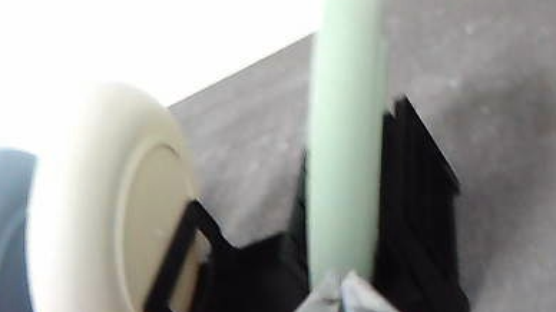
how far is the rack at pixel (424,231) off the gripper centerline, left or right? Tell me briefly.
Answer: Looks like 1.8 in right.
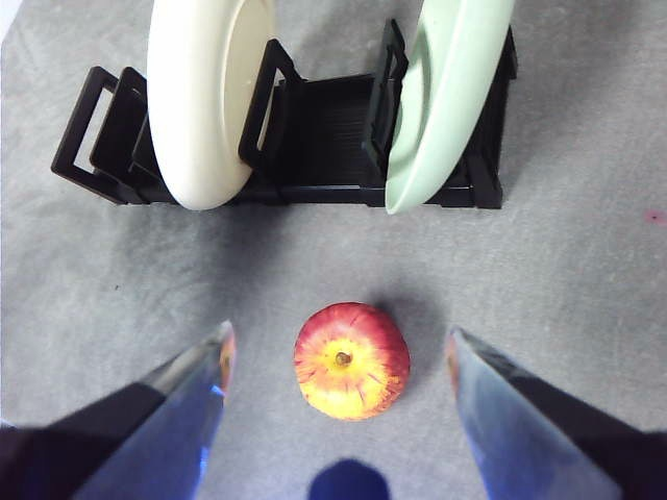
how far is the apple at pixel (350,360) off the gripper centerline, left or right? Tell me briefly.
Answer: Looks like 0.2 in right.
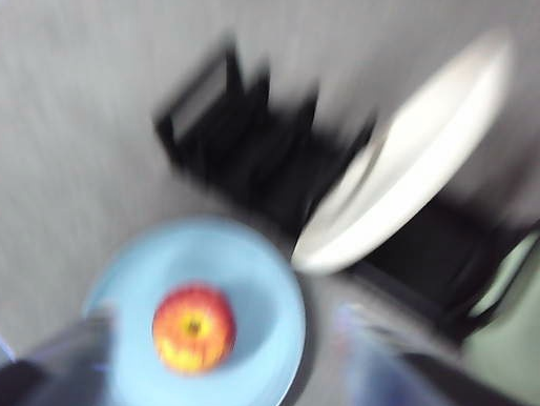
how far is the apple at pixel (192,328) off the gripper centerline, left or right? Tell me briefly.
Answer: Looks like 1.1 in left.
